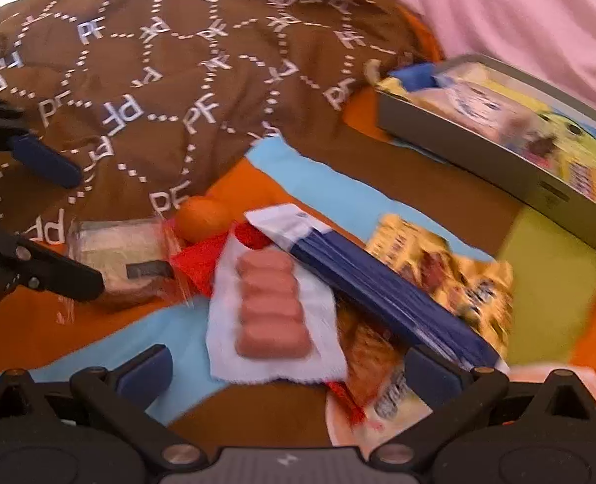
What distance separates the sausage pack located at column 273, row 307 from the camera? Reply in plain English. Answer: The sausage pack located at column 273, row 307 is at a depth of 7.0 inches.
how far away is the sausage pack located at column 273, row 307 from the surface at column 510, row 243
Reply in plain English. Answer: The surface at column 510, row 243 and the sausage pack located at column 273, row 307 are 6.4 inches apart.
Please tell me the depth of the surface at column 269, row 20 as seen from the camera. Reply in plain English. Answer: The range from the camera to the surface at column 269, row 20 is 12.6 inches.
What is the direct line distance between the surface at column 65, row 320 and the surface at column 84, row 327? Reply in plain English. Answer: The estimated distance from the surface at column 84, row 327 to the surface at column 65, row 320 is 0.4 inches.
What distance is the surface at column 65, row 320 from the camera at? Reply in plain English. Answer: From the lens, the surface at column 65, row 320 is about 6.1 inches away.
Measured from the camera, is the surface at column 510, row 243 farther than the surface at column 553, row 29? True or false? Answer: false
